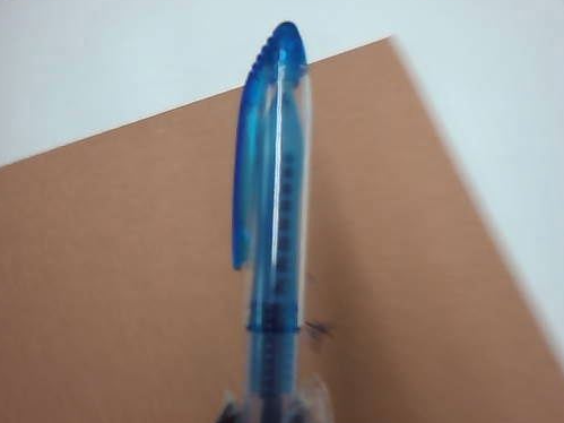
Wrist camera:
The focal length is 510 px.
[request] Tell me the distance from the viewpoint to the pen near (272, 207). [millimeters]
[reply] 104 mm or so.
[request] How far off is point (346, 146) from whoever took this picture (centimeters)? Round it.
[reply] Looks like 23 cm.
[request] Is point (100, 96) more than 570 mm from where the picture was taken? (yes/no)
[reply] No.
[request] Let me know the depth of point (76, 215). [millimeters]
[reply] Depth: 226 mm.
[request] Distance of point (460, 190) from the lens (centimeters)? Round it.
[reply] Depth: 21 cm.
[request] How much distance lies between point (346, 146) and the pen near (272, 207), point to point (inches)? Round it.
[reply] I get 5 in.
